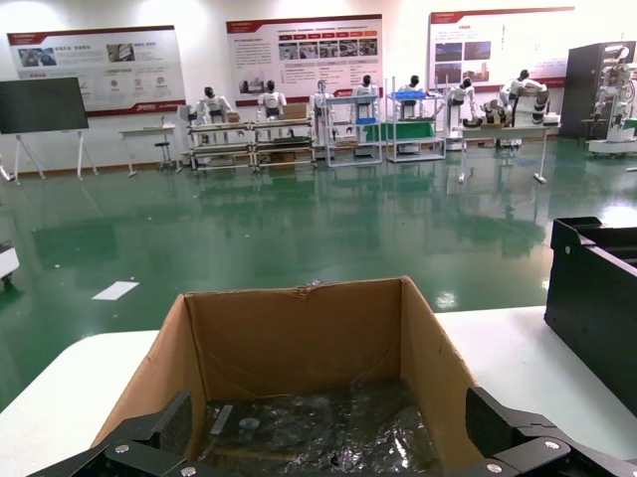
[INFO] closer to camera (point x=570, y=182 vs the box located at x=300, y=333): the box located at x=300, y=333
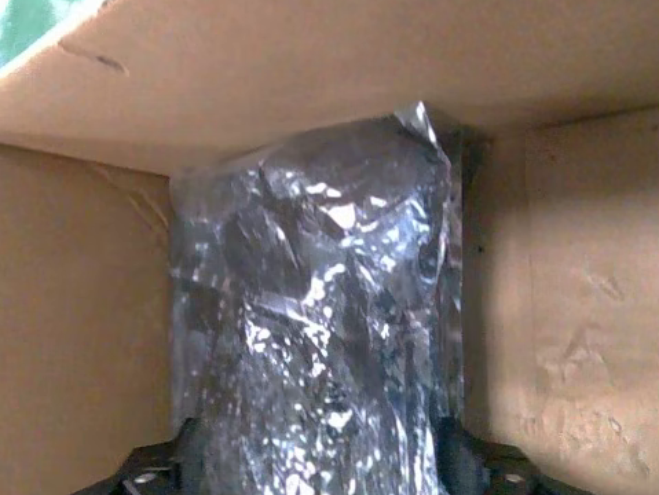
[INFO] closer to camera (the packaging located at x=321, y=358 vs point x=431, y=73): point x=431, y=73
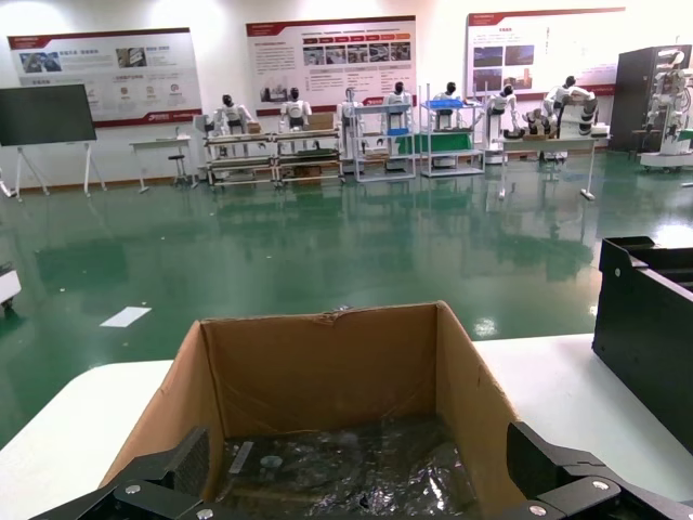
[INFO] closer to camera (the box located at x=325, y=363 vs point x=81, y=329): the box located at x=325, y=363
